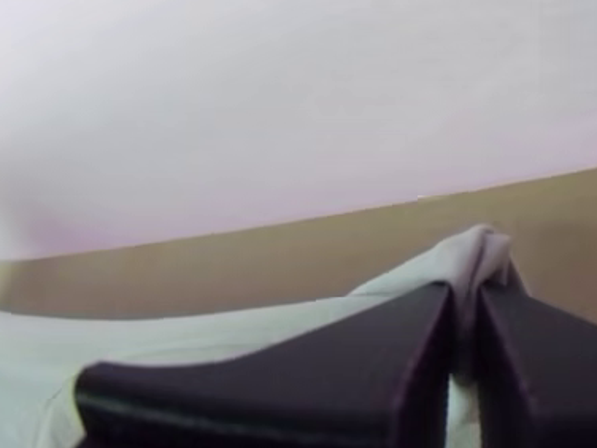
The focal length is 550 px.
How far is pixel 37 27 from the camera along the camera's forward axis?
32.0 cm

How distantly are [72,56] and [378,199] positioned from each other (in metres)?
0.221

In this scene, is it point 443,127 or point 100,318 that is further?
point 100,318

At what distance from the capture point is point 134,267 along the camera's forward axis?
40.8cm

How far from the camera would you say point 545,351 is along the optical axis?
0.190ft

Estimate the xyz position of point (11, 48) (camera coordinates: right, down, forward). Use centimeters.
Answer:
(-21.6, -11.2, 34.2)

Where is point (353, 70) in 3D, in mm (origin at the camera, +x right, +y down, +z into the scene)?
(27, -79, 273)

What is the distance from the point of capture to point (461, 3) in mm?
228

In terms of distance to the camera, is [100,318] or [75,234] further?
[75,234]

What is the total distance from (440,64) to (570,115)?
0.241ft

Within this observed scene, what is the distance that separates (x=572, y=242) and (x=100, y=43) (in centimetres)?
28.9

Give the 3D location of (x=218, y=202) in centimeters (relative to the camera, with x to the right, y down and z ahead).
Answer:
(-5.6, -1.4, 38.0)

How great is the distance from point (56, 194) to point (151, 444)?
1.491ft

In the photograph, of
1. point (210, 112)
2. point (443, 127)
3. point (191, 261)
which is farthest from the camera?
point (191, 261)

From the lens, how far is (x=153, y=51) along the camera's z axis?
30.4 cm

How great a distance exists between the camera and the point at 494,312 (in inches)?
3.12

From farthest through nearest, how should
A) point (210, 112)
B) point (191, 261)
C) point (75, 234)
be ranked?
1. point (75, 234)
2. point (191, 261)
3. point (210, 112)

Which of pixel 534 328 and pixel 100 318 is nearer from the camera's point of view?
pixel 534 328

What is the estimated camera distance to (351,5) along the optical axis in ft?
0.807

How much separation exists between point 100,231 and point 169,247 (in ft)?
0.342

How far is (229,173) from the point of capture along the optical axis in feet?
1.173

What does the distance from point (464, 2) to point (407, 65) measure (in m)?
0.046

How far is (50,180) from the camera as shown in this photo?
438 millimetres
